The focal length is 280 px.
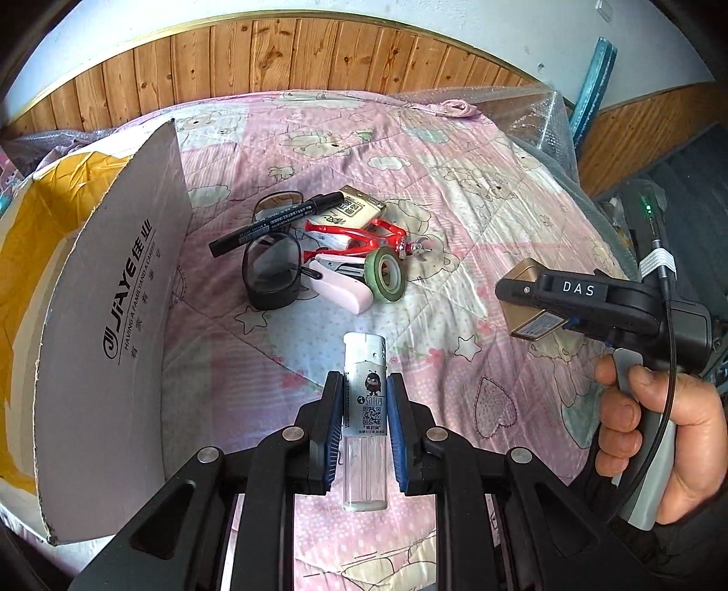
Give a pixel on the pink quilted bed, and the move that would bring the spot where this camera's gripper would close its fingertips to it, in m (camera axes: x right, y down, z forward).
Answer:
(455,191), offset (0.133, -0.204, 0.236)

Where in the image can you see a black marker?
[273, 223]

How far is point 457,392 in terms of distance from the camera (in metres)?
0.210

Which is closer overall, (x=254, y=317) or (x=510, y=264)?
(x=254, y=317)

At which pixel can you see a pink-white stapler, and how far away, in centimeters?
[341,284], 22.0 centimeters

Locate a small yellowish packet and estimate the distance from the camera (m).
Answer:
(355, 207), 0.268 m

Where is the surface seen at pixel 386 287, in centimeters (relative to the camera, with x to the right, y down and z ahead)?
(1.8, -1.7, 23.1)

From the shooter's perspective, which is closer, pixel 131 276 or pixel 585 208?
pixel 131 276

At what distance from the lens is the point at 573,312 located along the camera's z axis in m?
0.134

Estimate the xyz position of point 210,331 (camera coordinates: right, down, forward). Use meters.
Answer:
(-0.122, 0.019, 0.198)

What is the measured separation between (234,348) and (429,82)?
29.67 inches

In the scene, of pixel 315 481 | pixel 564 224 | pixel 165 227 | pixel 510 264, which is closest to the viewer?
pixel 315 481

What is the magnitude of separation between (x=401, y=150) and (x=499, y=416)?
0.412m

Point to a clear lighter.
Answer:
(365,423)

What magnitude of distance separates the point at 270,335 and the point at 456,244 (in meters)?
0.224

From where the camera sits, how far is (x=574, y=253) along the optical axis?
0.372m

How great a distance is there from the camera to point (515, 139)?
646mm

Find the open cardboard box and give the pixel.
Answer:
(114, 318)

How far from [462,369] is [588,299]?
0.125 m

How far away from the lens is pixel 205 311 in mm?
206

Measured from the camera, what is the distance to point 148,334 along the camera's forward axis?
6.14 inches

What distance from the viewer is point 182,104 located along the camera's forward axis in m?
0.398

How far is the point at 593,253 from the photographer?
15.48 inches
